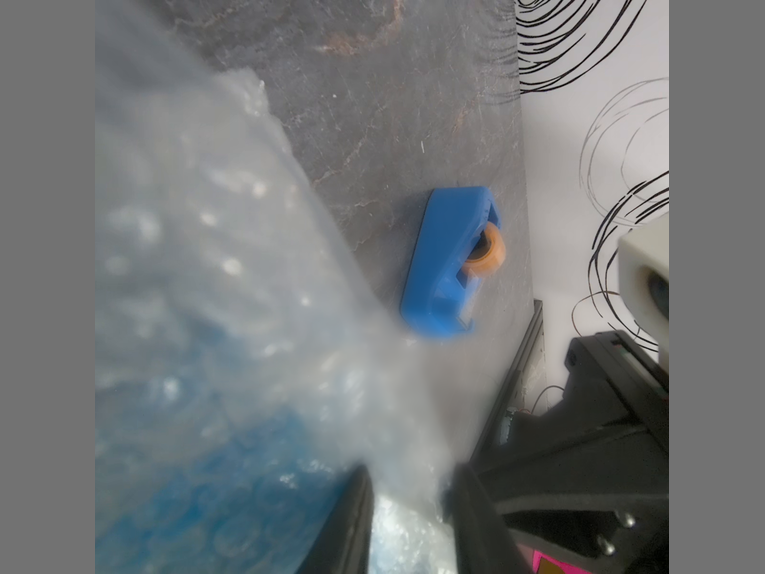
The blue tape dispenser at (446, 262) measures 7 cm across.
